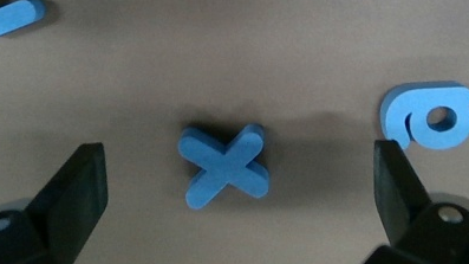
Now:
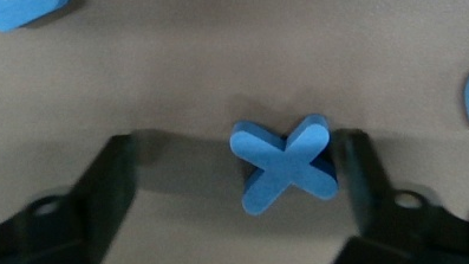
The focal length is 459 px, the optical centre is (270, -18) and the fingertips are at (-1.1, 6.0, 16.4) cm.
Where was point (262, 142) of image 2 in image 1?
[206, 146]
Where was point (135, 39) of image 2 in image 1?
[101, 52]
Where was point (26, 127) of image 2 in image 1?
out of view
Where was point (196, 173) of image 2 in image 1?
[147, 170]
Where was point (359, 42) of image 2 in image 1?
[294, 63]
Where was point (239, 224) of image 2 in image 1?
[182, 217]
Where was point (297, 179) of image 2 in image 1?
[234, 179]
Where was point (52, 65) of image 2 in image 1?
[25, 71]
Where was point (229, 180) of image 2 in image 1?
[176, 178]
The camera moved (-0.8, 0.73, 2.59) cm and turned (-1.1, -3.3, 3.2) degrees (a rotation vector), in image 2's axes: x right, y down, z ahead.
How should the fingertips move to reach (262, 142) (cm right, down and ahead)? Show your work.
Match in image 1: (206, 146)
Lens distortion: small
Without the rotation = (206, 146) rotated by (1.1, 3.3, -3.2) degrees = (242, 138)
Parallax in x = 242 − 262 = -20 px
Pixels from centre = 242 − 270 = -28 px
Depth = (focal length × move right − pixels from centre × move ahead) ÷ parallax = (459 × (-0.8) − (-28) × 2.59) ÷ (-20) = (-367.2 − (-72.52)) ÷ (-20) = -294.68 ÷ (-20) = 14.7 cm
Right of the camera = (x − centre x) × depth ÷ focal length = (262 − 270) × 14.7 ÷ 459 = -0.3 cm
Down from the camera = (y − centre y) × depth ÷ focal length = (142 − (-18)) × 14.7 ÷ 459 = 5.1 cm
From the fingertips = (right, down, depth) − fingertips = (-0.3, 5.1, 14.7) − (-1.1, 6.0, 16.4) = (0.8, -0.9, -1.7) cm
If I closed now, would that point be between the fingertips? maybe
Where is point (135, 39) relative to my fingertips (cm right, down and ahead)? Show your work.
Match in image 1: (101, 52)
Lens distortion: small
Without the rotation = (101, 52) rotated by (1.1, 3.3, -3.2) degrees = (135, 50)
Parallax in y = 50 − 39 = 11 px
Pixels from centre = 50 − (-18) = 68 px
Depth = (focal length × move down − pixels from centre × move ahead) ÷ parallax = (459 × 0.73 − 68 × 2.59) ÷ 11 = (335.07 − 176.12) ÷ 11 = 158.95 ÷ 11 = 14.4 cm
Right of the camera = (x − centre x) × depth ÷ focal length = (135 − 270) × 14.4 ÷ 459 = -4.2 cm
Down from the camera = (y − centre y) × depth ÷ focal length = (39 − (-18)) × 14.4 ÷ 459 = 1.8 cm
From the fingertips = (right, down, depth) − fingertips = (-4.2, 1.8, 14.4) − (-1.1, 6.0, 16.4) = (-3.1, -4.2, -2.0) cm
If I closed now, would that point be between the fingertips? no
